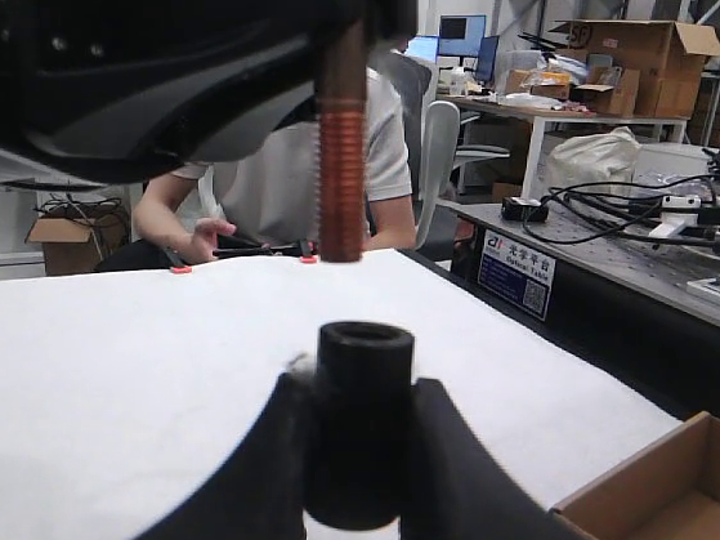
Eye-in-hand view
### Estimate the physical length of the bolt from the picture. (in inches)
1.5

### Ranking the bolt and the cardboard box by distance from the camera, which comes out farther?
cardboard box

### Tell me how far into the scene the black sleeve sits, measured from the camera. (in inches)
4.2

